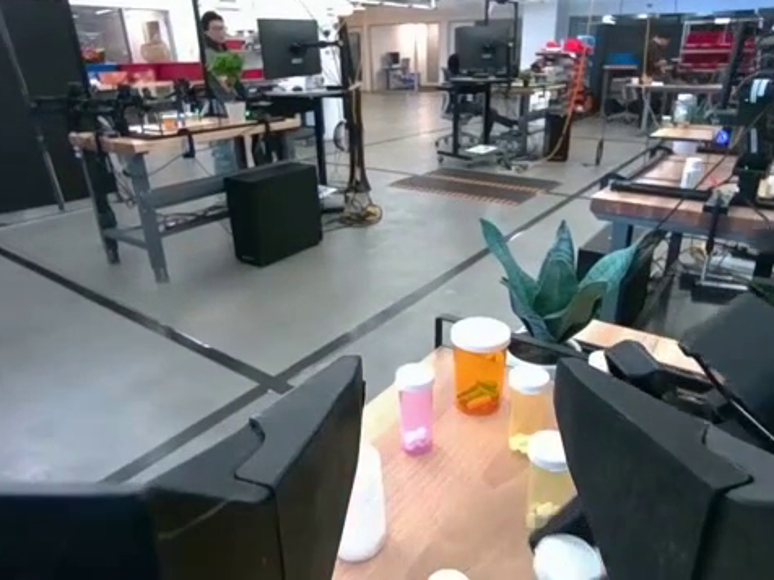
(1) Suppose the white bottle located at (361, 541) doesn't move. Would the gripper need to move left to come in line with it? (Y/N)
Solution: Y
(2) Determine whether the gripper lies to the right or left of the pink vial in image coordinates.
Solution: Right
(3) If the white bottle is your reference, is the pink vial up or down in this image?
Solution: Up
